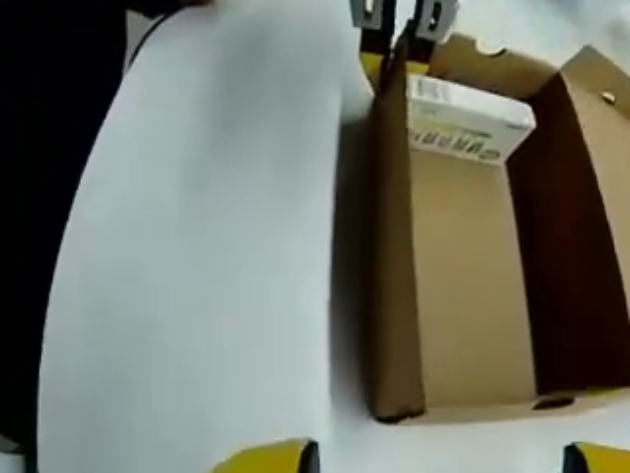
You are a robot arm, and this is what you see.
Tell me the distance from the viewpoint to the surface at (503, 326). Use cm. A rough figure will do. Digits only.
29
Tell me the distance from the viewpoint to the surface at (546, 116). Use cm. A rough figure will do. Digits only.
32
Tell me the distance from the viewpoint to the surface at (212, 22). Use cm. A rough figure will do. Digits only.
40
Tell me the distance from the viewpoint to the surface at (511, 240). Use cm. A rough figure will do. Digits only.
33
